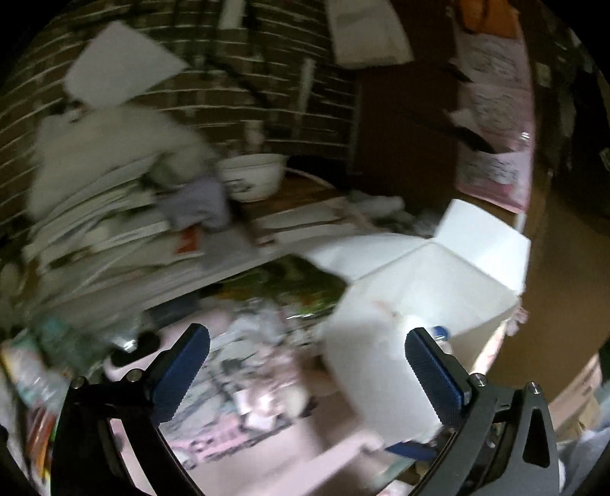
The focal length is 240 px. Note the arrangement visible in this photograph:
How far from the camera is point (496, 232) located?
22.3 centimetres

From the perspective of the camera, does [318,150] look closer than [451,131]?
No

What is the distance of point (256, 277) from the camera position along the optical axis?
398mm

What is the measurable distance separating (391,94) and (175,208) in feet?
2.109

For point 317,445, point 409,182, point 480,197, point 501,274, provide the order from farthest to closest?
point 409,182, point 480,197, point 501,274, point 317,445

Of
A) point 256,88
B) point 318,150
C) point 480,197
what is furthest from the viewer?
point 318,150

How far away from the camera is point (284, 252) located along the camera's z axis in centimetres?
34.0

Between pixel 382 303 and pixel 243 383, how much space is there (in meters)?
0.185

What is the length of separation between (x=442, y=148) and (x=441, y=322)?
1.403 ft

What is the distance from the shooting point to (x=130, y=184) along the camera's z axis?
9.09 inches

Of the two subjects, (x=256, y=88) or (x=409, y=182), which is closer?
(x=256, y=88)

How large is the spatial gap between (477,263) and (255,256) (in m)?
0.294

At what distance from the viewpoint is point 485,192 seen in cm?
39.3

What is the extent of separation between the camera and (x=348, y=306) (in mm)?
202

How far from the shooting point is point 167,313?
0.282m

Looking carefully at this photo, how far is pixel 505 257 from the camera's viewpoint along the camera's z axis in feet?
0.693

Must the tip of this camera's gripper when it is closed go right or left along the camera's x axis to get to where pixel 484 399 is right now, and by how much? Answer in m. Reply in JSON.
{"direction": "right", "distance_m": 0.059}

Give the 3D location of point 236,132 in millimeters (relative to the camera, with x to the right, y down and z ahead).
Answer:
(-178, -334, 529)

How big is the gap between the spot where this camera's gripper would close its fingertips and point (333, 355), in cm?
9.0

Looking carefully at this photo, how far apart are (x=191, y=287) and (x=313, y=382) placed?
0.189m

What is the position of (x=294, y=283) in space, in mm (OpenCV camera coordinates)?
(-17, 40, 401)

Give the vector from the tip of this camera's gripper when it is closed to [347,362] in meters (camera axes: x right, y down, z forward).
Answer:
(0.037, 0.052, 0.055)

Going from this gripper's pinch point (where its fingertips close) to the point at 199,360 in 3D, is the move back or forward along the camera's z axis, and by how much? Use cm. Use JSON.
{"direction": "back", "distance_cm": 3.8}

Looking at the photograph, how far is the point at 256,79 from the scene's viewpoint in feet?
1.568

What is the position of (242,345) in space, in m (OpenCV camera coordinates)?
(-0.084, 0.114, 0.294)

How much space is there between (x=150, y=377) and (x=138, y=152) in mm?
379

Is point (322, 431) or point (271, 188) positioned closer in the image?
point (322, 431)
